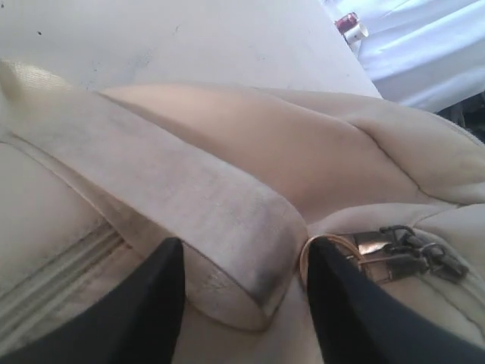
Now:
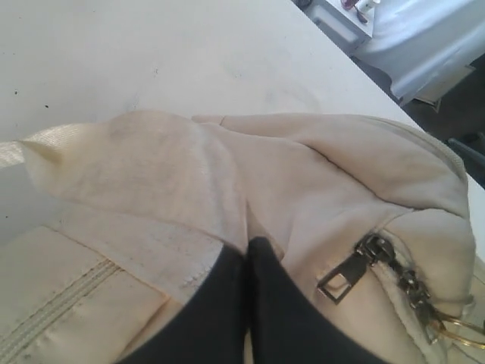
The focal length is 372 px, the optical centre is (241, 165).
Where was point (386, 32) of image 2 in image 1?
[369, 66]
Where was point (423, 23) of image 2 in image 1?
[405, 64]
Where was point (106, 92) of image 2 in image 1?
[116, 36]
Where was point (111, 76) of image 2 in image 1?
[125, 20]
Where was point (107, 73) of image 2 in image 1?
[121, 14]
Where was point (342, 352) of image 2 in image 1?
on the gripper
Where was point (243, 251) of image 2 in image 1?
on the gripper
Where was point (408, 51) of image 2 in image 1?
[386, 88]
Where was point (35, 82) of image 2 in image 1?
[31, 0]
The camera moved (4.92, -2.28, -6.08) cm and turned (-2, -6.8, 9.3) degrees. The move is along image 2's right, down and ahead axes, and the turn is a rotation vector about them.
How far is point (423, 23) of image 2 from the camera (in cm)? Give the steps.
Same point in image 1: (405, 64)
Lens distortion: small
With the camera's turn undone = (405, 64) rotated by (2, 6.8, -9.3) degrees = (442, 13)
Parallax in x = 442 - 423 = 19 px
Pixels from centre = 442 - 241 = 201 px
Depth = (focal length * move right - pixels from centre * move ahead) / parallax = (372 * 4.92 - 201 * (-6.08)) / 19 = (1830.24 - (-1222.08)) / 19 = 3052.32 / 19 = 160.6 cm
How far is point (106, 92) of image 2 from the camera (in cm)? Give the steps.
Same point in image 1: (116, 36)
Lens distortion: small
With the camera's turn undone = (116, 36) rotated by (2, 6.8, -9.3) degrees = (143, 44)
Parallax in y = 44 - 92 = -48 px
Pixels from centre = 44 - 165 = -121 px
Depth = (focal length * move down - pixels from centre * move ahead) / parallax = (372 * (-2.28) - (-121) * (-6.08)) / (-48) = (-848.16 - 735.68) / (-48) = -1583.84 / (-48) = 33.0 cm
